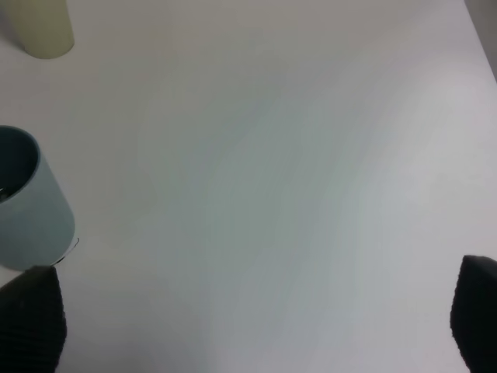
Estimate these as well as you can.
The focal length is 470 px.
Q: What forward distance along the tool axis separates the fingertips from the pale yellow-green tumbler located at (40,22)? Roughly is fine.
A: Around 33 cm forward.
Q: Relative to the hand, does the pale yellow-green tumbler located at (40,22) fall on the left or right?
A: I'm going with left.
